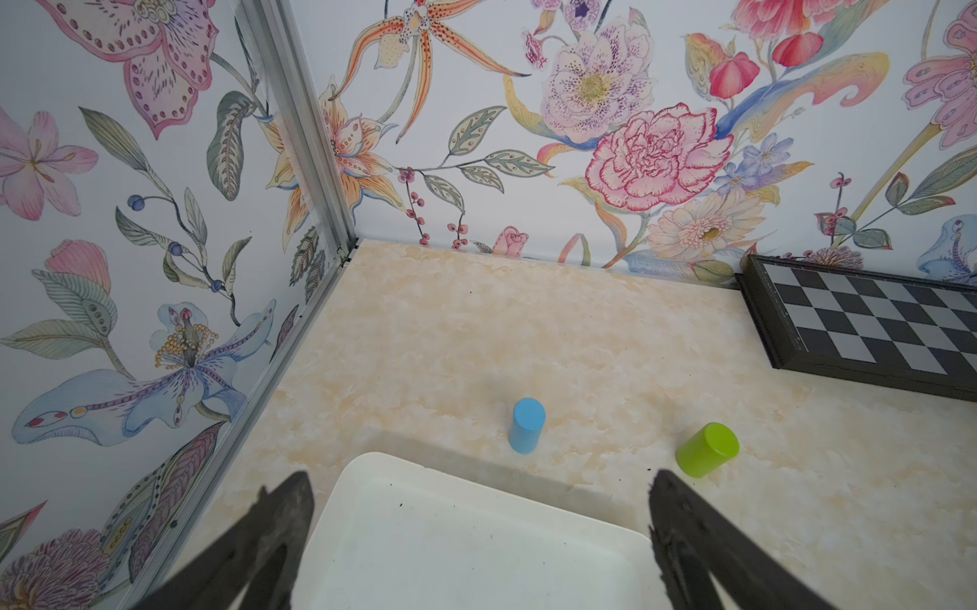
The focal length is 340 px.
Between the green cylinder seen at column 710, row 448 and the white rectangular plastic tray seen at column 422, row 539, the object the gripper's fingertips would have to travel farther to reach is the green cylinder.
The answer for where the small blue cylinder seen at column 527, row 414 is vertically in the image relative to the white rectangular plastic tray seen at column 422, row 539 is up.
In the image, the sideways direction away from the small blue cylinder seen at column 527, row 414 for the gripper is left.
